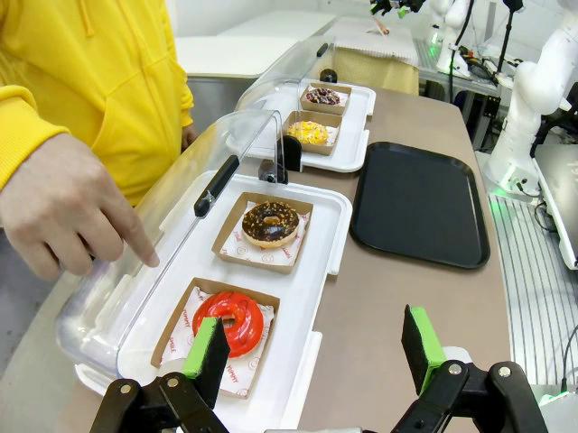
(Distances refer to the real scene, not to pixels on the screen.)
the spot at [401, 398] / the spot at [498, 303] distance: 0.24 m
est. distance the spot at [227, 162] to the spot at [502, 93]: 2.41 m
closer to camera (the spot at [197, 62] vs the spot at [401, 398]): the spot at [401, 398]
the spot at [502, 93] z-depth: 1.90 m
